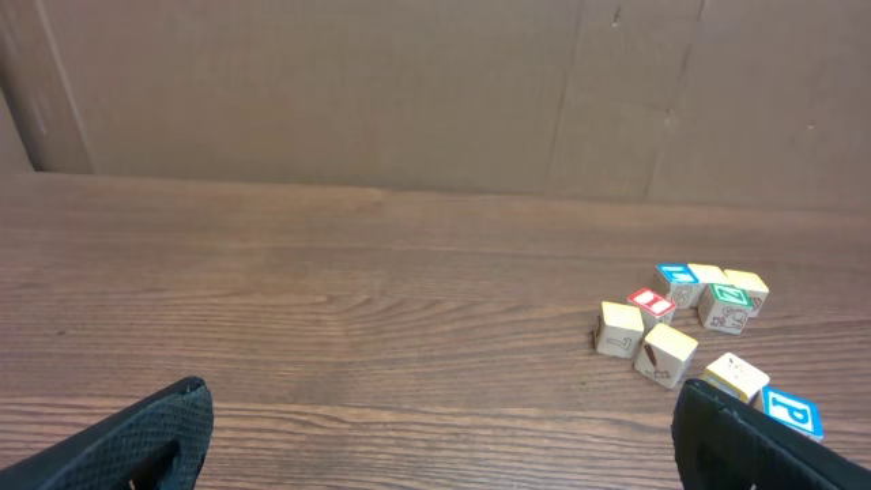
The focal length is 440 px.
<question>What distance is the small wooden block at 667,351 from the robot's fingertips?
[A] 13.4 centimetres
[B] 27.8 centimetres</question>
<answer>[B]</answer>
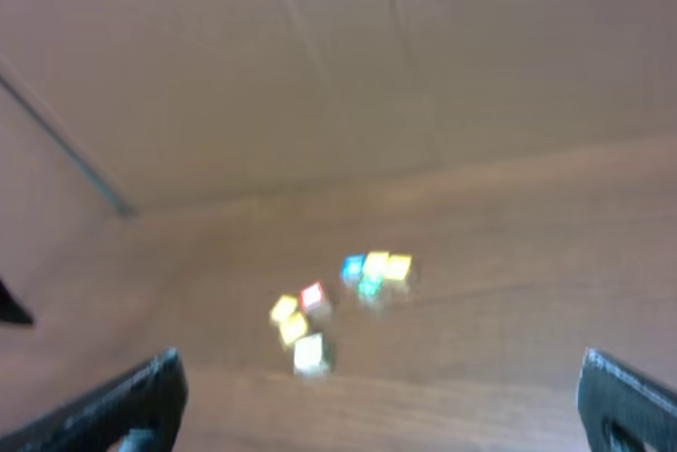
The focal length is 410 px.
<question>What distance is the yellow block at 285,308 from the robot's fingertips?
[A] 30.1 centimetres
[B] 43.7 centimetres</question>
<answer>[B]</answer>
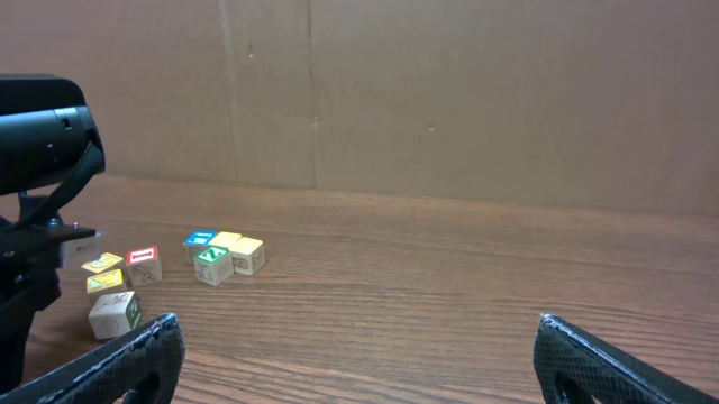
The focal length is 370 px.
<question>What distance is the small wooden block at 214,271 from the robot's fingertips?
[A] 34.4 centimetres
[B] 16.0 centimetres</question>
<answer>[A]</answer>
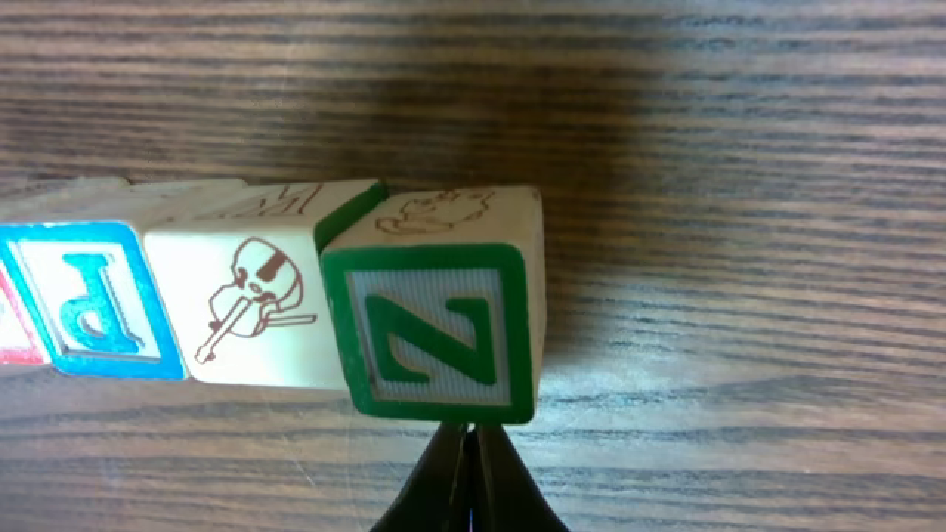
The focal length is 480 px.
<question>What distance is the small wooden block at 435,266 from the robot's fingertips?
[A] 9.4 centimetres
[B] 4.4 centimetres</question>
<answer>[B]</answer>
